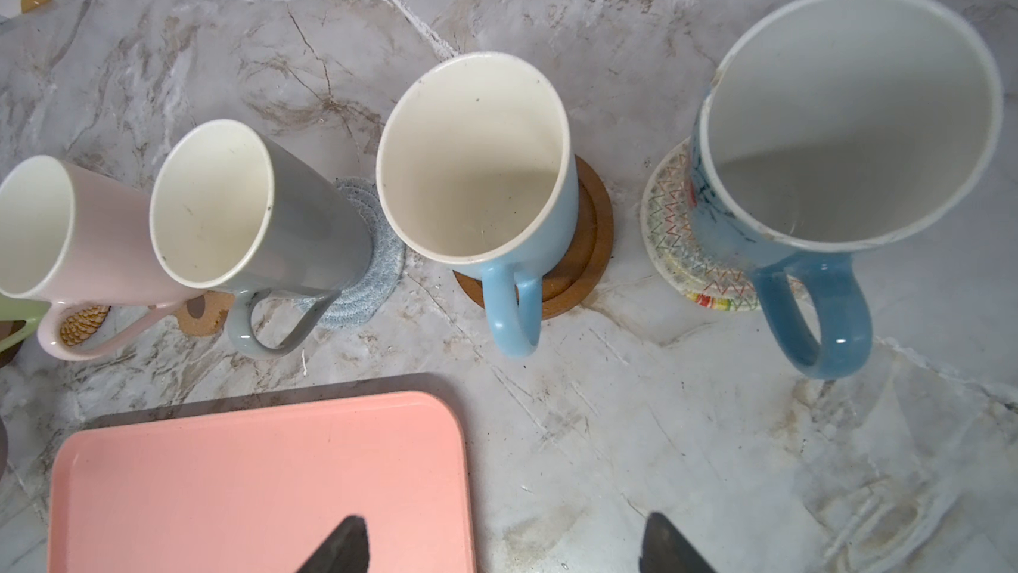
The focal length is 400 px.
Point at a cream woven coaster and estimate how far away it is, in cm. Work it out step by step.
Pixel: (672, 232)
Edges: (656, 168), (718, 309)
Span in the image = sqrt((718 - 656)**2 + (309 - 168)**2) = 154 px
Real span ~ 8.7 cm
Distance from the camera = focal length * real span / span in the image = 400 * 8.7 / 154 = 22.6 cm
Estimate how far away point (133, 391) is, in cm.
34.9
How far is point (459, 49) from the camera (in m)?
0.298
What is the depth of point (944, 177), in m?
0.125
